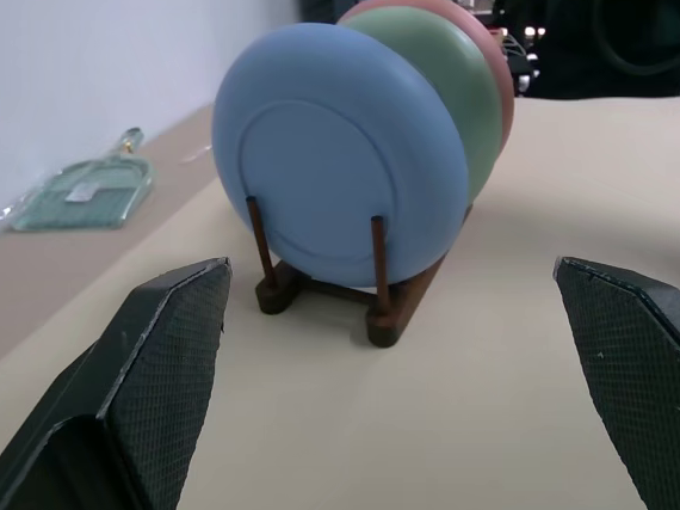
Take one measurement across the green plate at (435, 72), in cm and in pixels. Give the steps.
True size: about 13.1 cm
Opposite edges: (387, 7), (496, 155)
Size in pixels = sqrt((496 - 387)^2 + (155 - 7)^2) = 184 px
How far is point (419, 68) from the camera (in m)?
0.311
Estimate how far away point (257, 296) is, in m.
0.365
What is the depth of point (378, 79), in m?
0.250
